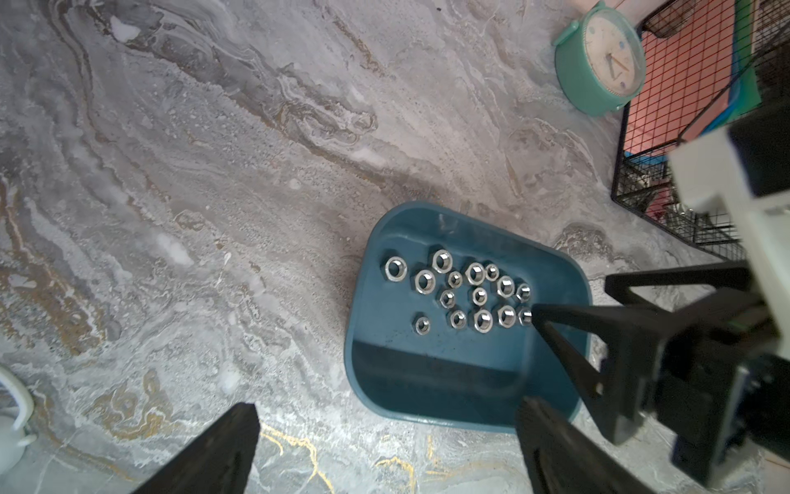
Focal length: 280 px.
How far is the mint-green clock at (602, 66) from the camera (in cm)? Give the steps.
Real size ≈ 12.2 cm
Edge pixels: (570, 23), (628, 101)
Apparent size = √((628 − 570)² + (101 − 23)²) = 97 px
Depth = focal length × real size ÷ apparent size = 280 × 12.2 ÷ 97 = 35.2 cm
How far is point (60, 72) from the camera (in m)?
0.218
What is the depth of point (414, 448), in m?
0.277
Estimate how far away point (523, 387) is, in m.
0.311
